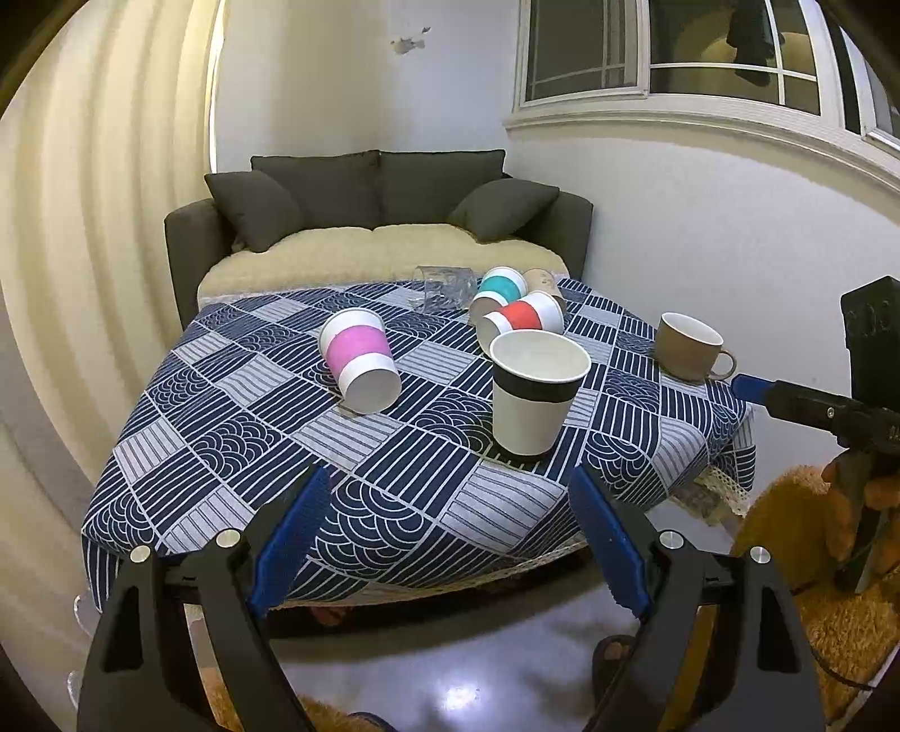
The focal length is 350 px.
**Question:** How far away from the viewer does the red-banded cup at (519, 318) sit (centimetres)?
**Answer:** 39.3

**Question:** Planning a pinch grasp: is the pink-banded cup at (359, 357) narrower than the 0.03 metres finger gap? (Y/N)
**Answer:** N

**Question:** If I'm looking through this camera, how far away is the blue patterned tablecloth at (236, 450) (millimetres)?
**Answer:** 256

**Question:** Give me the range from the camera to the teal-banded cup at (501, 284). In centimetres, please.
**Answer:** 47.4

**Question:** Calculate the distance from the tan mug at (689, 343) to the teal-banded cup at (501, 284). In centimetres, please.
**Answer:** 27.1

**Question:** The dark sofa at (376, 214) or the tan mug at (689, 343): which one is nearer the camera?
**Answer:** tan mug

